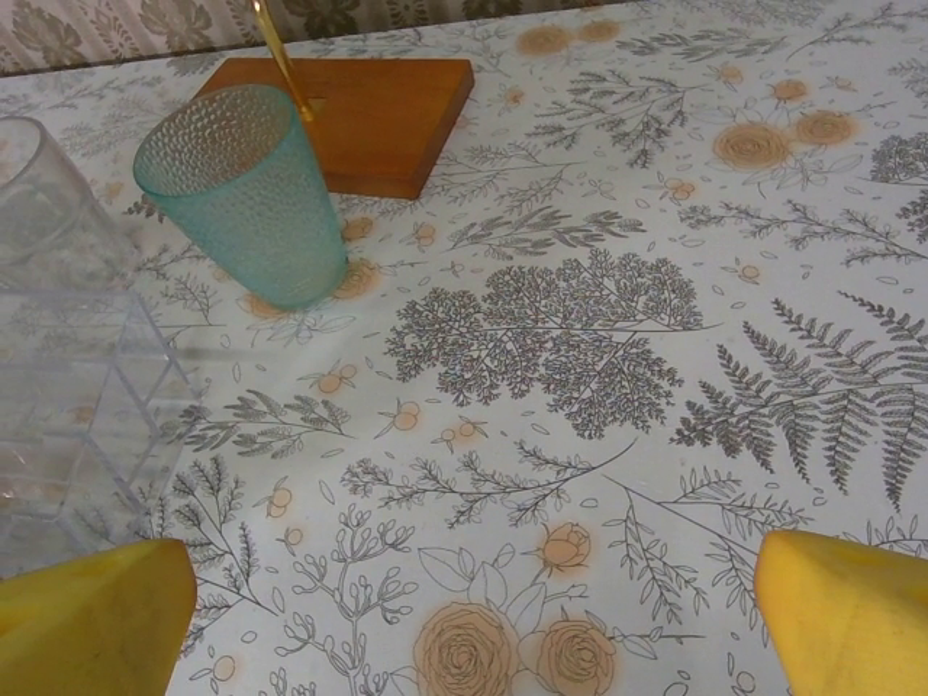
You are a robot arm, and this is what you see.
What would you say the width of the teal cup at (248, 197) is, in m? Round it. Best guess: 0.07 metres.
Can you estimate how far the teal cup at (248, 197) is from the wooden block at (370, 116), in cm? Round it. Close to 17 centimetres.
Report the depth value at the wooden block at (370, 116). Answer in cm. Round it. The camera is 38 centimetres from the wooden block at (370, 116).
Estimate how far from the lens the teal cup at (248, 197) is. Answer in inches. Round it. About 9 inches from the camera.
